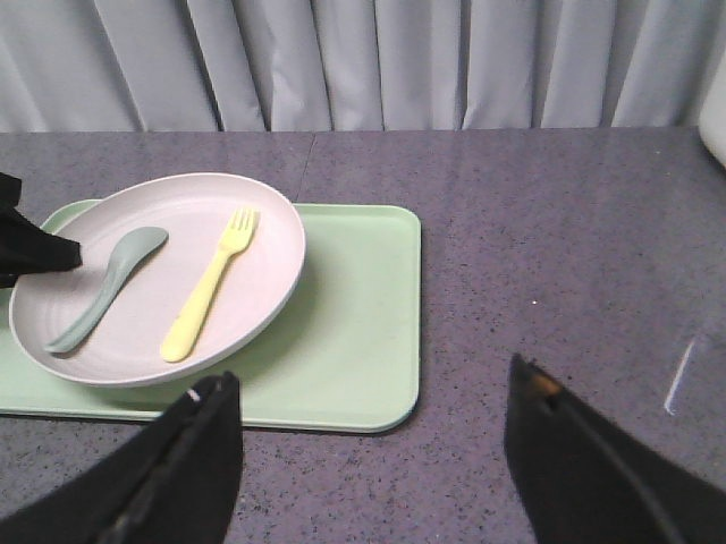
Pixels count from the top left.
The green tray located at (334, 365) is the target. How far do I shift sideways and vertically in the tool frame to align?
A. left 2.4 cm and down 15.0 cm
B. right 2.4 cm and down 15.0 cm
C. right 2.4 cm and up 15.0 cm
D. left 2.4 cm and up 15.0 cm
A.
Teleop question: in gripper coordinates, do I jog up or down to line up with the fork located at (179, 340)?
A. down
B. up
A.
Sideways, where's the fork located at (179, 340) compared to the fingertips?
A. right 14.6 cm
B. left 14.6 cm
B.
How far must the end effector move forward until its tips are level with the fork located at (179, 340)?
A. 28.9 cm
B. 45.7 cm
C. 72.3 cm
A.
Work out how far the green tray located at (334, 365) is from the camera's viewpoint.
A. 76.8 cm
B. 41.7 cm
B.
